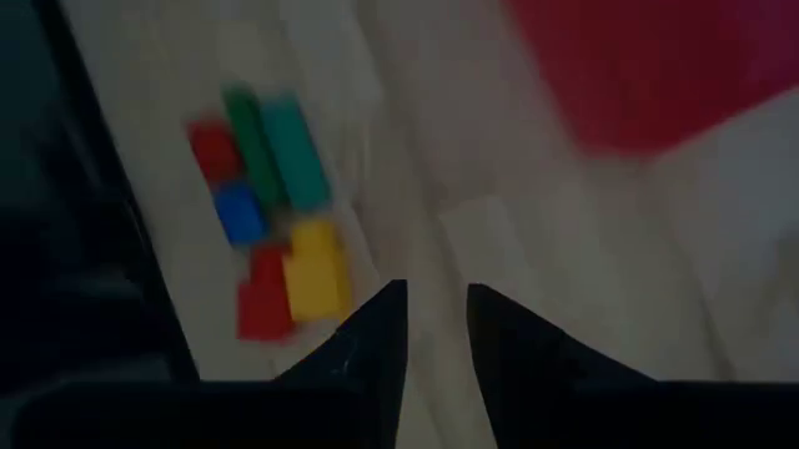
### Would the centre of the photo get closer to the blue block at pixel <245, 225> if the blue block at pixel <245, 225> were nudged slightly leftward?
No

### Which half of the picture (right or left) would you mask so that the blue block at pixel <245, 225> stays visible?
Right

